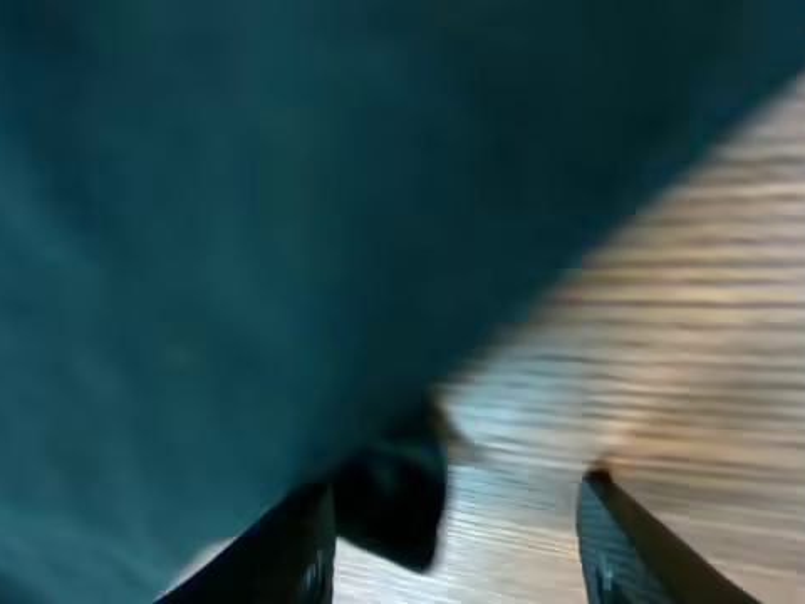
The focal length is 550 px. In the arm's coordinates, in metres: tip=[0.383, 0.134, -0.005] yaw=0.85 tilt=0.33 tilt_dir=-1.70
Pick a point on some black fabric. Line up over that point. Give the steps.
Black fabric: pixel (275, 187)
Spot straight below the gripper: (479, 467)
Error right in the picture ≈ -0.030 m
Error up in the picture ≈ 0.052 m
Picture right, in the arm's axes = (cos(yaw), sin(yaw)) = (cos(0.85), sin(0.85)) = (0.660, 0.751)
Picture up, in the arm's axes = (-sin(yaw), cos(yaw)) = (-0.751, 0.660)
Move = error right × picture right + error up × picture up = -0.030 × (0.660, 0.751) + 0.052 × (-0.751, 0.660) = (-0.059, 0.012) m
Goal = tip + move = (0.383, 0.134) + (-0.059, 0.012) = (0.324, 0.146) m
Length of the move = √((-0.059)² + 0.012²) = 0.060 m
Lined up before moving (within 0.02 m)? 0.060 ≥ 0.02, so no
